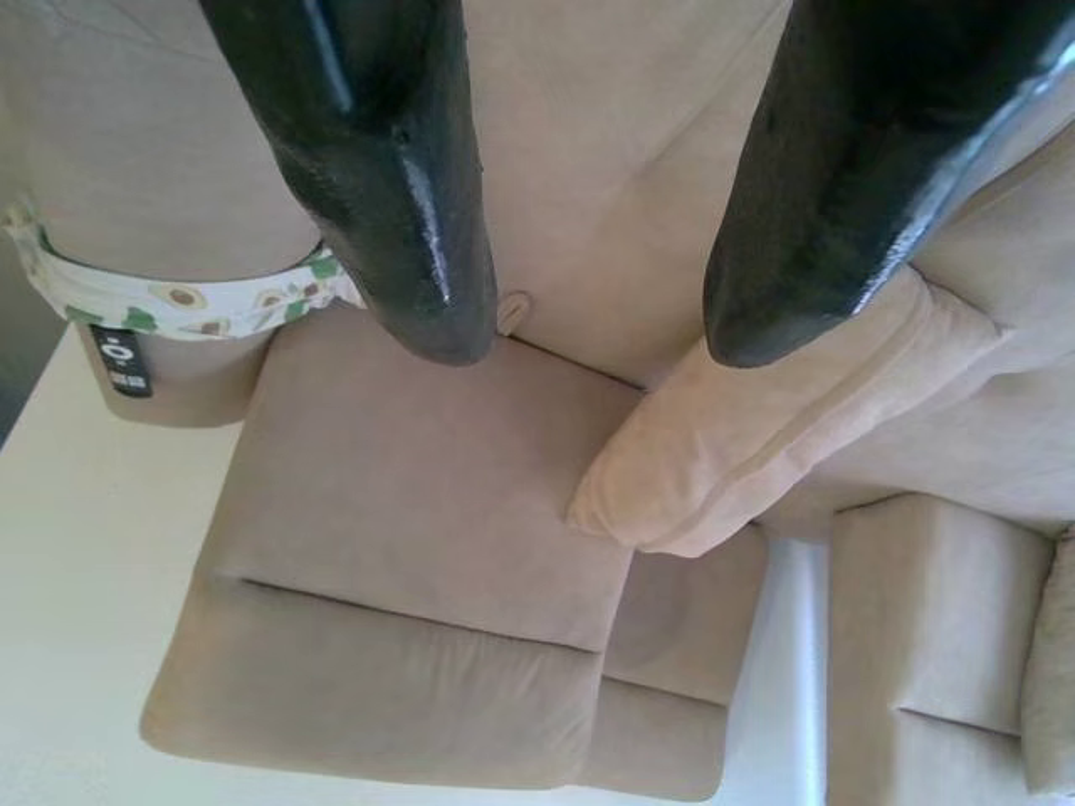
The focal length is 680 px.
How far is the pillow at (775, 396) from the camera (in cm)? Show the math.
Physical span ≈ 52.9 cm
Edge pixels: (585, 530), (932, 287)
Span in the image = √((932 - 585)² + (530 - 287)²) = 424 px
Distance = focal length · physical span / span in the image = 680 · 52.9 / 424 = 84.8 cm
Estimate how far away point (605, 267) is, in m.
0.809
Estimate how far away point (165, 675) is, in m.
0.830
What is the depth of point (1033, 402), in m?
0.932
